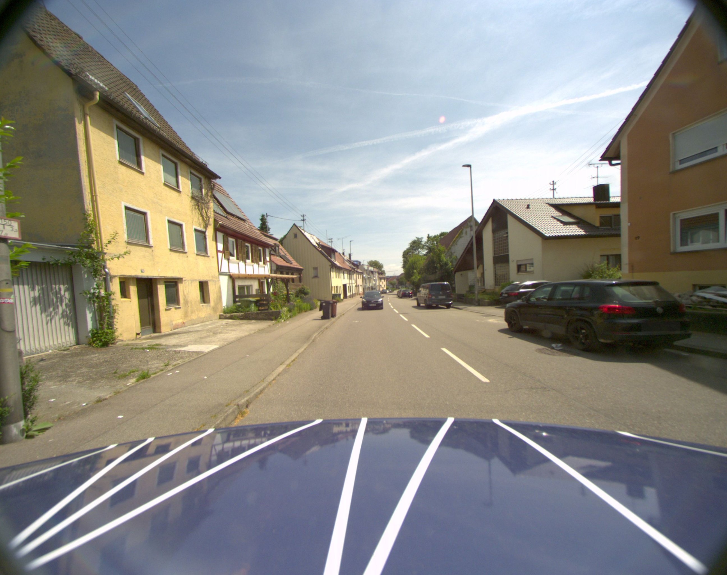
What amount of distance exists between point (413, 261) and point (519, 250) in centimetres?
3218

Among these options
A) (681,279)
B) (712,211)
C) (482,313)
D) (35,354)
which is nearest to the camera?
(35,354)

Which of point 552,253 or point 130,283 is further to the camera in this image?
point 552,253

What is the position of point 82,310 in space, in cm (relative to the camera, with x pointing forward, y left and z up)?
(658, 728, -51)

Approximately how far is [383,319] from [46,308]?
11.9m

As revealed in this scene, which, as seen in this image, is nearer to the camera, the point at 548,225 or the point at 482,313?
the point at 482,313

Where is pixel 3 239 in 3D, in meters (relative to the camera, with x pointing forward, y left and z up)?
(2.48, 3.51, 0.50)

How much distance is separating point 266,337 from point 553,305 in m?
8.66

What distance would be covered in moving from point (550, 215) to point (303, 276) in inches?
888

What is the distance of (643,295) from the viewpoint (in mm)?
5402

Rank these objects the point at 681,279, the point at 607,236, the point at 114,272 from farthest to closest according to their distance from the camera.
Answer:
1. the point at 607,236
2. the point at 681,279
3. the point at 114,272

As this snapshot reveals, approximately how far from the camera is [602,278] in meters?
15.5

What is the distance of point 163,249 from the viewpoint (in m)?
9.45

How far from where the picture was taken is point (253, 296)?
1401 cm

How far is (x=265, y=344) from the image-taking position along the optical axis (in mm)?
7730

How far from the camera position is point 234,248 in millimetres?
14567

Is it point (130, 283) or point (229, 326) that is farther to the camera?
point (229, 326)

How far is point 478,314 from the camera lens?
15.1 meters

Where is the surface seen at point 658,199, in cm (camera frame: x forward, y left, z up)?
(939, -1080, 334)

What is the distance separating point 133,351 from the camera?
698 centimetres

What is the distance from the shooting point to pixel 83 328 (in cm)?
660

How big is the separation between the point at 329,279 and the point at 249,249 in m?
13.5

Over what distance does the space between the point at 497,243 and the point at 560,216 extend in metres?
4.75
